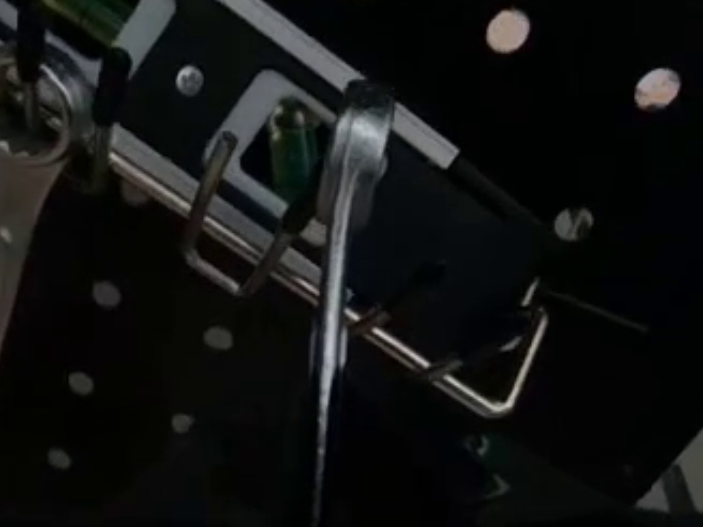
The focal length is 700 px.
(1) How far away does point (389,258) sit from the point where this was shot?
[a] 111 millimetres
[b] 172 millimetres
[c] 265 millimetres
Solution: b
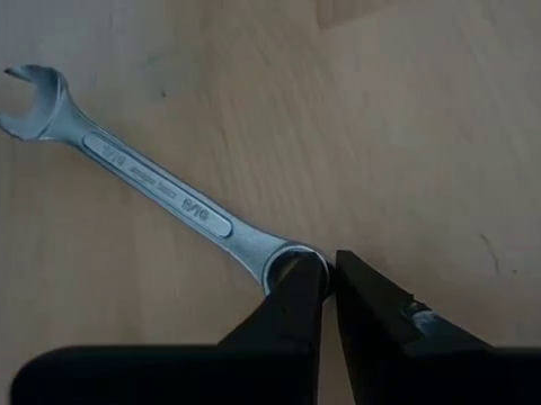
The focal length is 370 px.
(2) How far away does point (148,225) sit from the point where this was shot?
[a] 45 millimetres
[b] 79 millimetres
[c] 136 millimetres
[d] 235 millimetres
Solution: c
